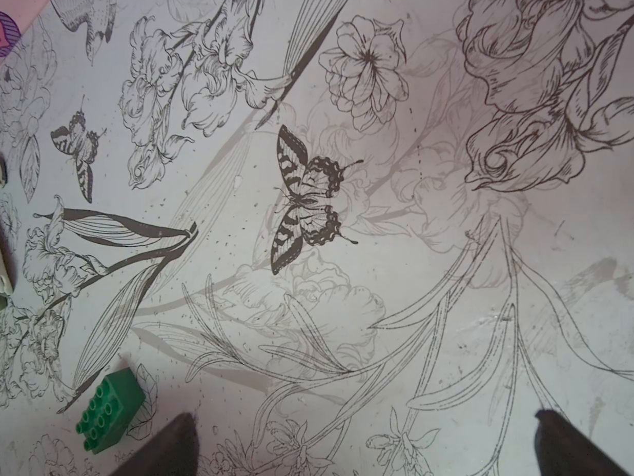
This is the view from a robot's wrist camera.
- The green brick: left or right of the hand?
= left
- remaining gripper advance to the green brick? Use inches. Leave out the unit.
= 5.3
